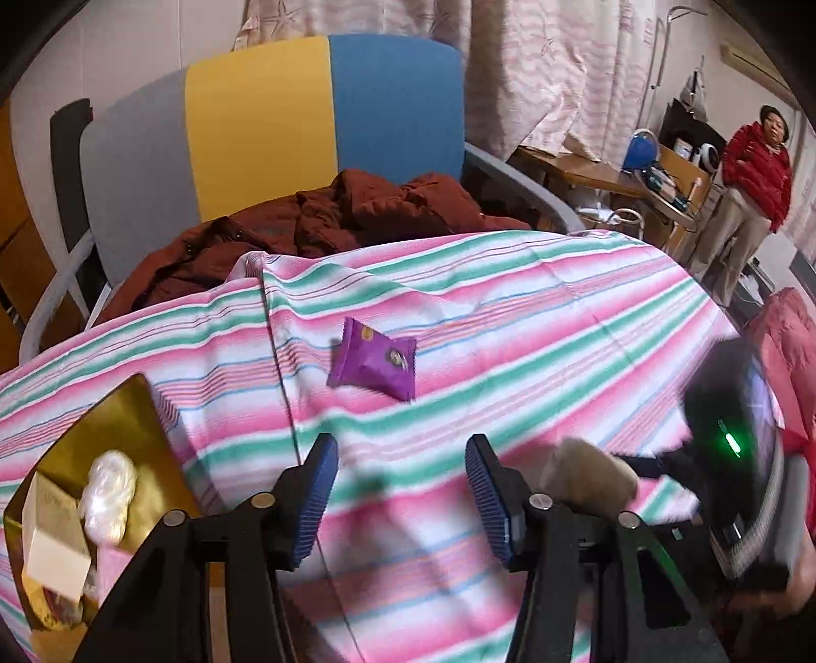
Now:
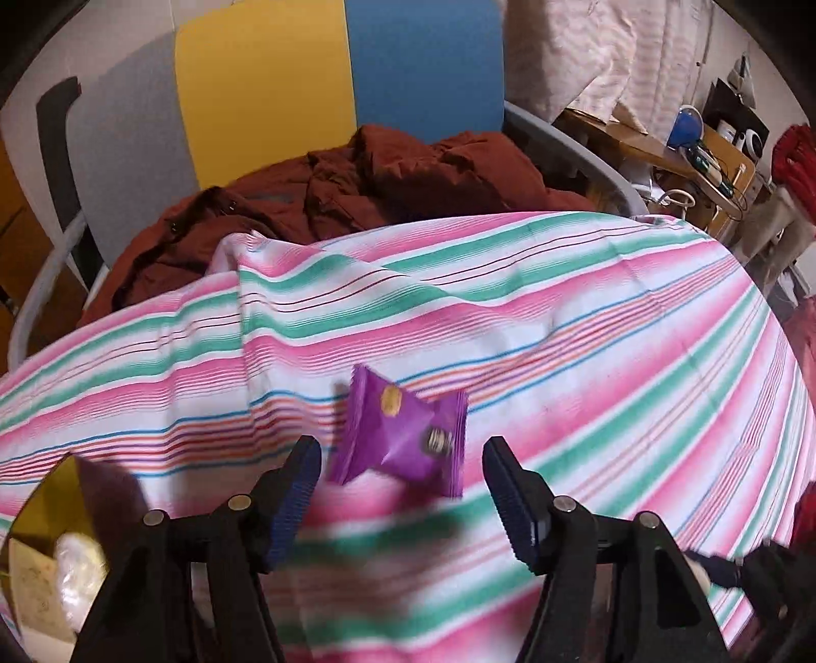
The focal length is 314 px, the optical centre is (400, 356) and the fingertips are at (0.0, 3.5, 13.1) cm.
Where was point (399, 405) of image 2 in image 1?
[373, 336]
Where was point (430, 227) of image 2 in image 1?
[394, 247]
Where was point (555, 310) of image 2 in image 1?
[482, 295]
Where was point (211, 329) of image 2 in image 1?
[241, 311]
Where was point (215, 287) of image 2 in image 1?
[240, 286]
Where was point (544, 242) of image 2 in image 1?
[477, 253]
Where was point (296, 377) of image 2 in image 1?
[307, 333]
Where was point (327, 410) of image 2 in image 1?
[327, 353]
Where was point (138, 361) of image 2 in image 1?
[178, 335]
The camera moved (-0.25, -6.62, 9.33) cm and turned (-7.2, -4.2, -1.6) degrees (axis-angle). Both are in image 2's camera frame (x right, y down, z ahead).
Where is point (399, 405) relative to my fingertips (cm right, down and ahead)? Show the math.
In image 1: (373, 336)
Lens distortion: small
Corrected for the turn = (373, 336) rotated by (7.2, 4.2, 1.6) degrees = (397, 296)
Parallax in y = 296 − 405 = -109 px
Pixels from centre = 296 − 356 = -60 px
Depth = (focal length × move down − pixels from centre × move ahead) ÷ parallax = (314 × (-6.62) − (-60) × 9.33) ÷ (-109) = (-2078.68 − (-559.8)) ÷ (-109) = -1518.88 ÷ (-109) = 13.9 cm
Right of the camera = (x − centre x) × depth ÷ focal length = (399 − 400) × 13.9 ÷ 314 = 0.0 cm
Down from the camera = (y − centre y) × depth ÷ focal length = (405 − 356) × 13.9 ÷ 314 = 2.2 cm
Offset = (right, down, depth) − fingertips = (0.0, 2.2, 13.9) − (0.0, 3.5, 13.1) = (0.0, -1.3, 0.8) cm
Between the fingers? maybe
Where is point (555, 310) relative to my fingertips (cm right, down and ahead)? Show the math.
In image 1: (482, 295)
Lens distortion: small
Corrected for the turn = (482, 295) rotated by (7.2, 4.2, 1.6) degrees = (513, 254)
Parallax in y = 254 − 310 = -56 px
Pixels from centre = 254 − 356 = -102 px
Depth = (focal length × move down − pixels from centre × move ahead) ÷ parallax = (314 × (-6.62) − (-102) × 9.33) ÷ (-56) = (-2078.68 − (-951.66)) ÷ (-56) = -1127.02 ÷ (-56) = 20.1 cm
Right of the camera ≈ 10.9 cm
Down from the camera ≈ -3.2 cm
Offset = (right, down, depth) − fingertips = (10.9, -3.2, 20.1) − (0.0, 3.5, 13.1) = (10.9, -6.7, 7.0) cm
Between the fingers? no
